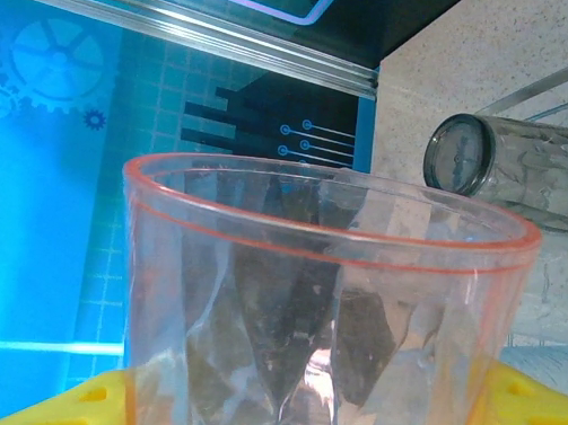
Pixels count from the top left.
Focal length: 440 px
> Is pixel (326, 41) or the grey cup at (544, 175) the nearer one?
the grey cup at (544, 175)
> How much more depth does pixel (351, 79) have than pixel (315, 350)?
about 741 millimetres
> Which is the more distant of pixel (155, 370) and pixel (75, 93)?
pixel (75, 93)
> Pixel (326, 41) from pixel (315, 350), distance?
about 739 millimetres
